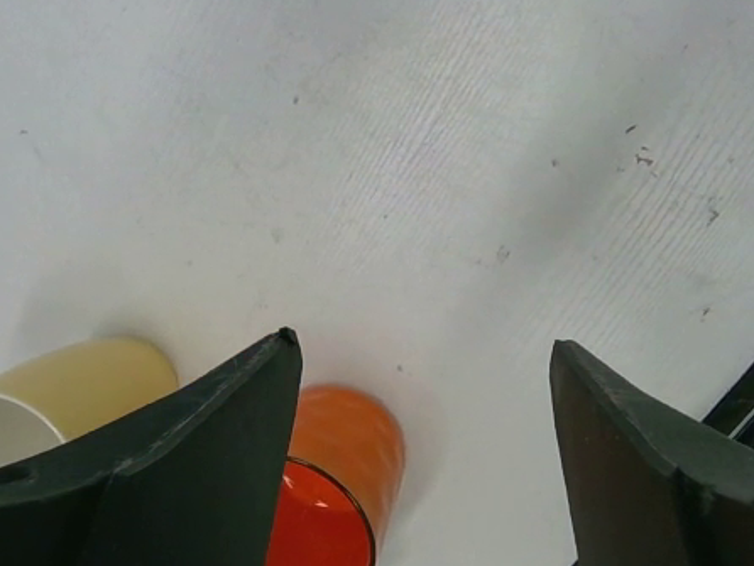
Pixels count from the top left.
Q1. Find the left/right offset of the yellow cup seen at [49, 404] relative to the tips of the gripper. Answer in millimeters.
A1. Left: 172 millimeters

